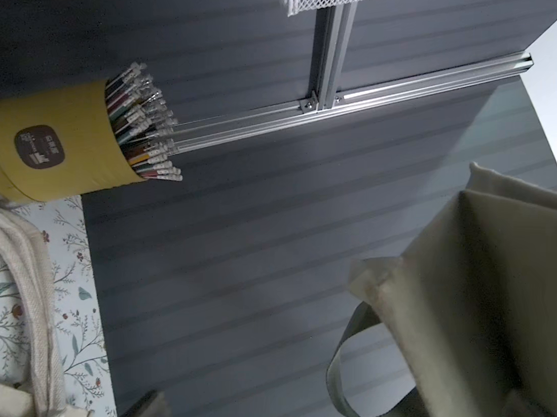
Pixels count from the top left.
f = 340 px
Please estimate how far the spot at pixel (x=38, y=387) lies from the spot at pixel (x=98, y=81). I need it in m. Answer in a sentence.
distance from the spot at pixel (x=38, y=387) to the spot at pixel (x=98, y=81) is roughly 0.295 m

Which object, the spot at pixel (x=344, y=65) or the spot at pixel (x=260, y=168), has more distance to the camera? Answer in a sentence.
As for the spot at pixel (x=344, y=65) and the spot at pixel (x=260, y=168), the farther away is the spot at pixel (x=260, y=168).

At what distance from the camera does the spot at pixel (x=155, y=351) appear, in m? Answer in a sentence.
From the lens, the spot at pixel (x=155, y=351) is about 0.626 m away.

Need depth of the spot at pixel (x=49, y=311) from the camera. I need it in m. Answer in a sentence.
By my estimate, the spot at pixel (x=49, y=311) is 0.429 m from the camera.

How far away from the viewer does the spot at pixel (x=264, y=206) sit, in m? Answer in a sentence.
The distance between the lens and the spot at pixel (x=264, y=206) is 0.669 m.

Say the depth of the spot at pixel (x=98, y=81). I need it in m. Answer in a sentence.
Looking through the camera, the spot at pixel (x=98, y=81) is about 0.393 m away.

